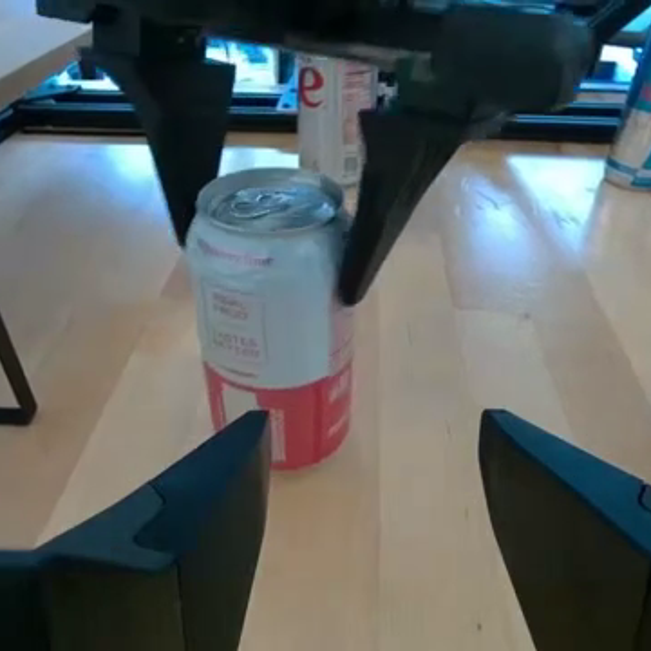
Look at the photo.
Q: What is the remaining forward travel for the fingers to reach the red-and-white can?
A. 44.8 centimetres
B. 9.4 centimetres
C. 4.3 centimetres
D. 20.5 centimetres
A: B
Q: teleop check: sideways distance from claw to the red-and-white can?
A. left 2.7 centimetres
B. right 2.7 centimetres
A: A
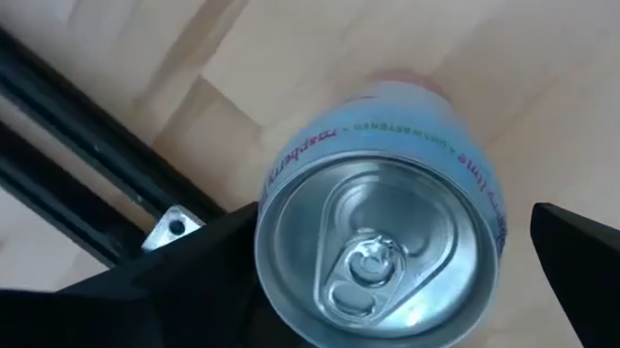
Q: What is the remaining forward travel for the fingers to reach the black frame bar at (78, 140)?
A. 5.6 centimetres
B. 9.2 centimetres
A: B
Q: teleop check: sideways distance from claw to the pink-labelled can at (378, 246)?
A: left 0.7 centimetres
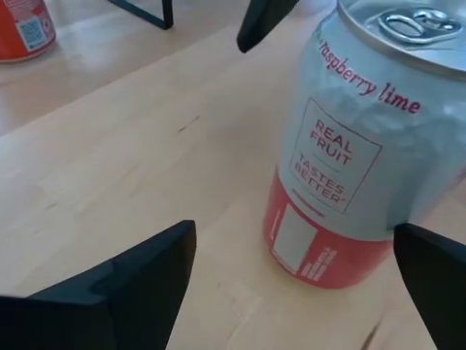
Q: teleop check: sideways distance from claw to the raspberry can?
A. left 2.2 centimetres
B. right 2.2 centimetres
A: B
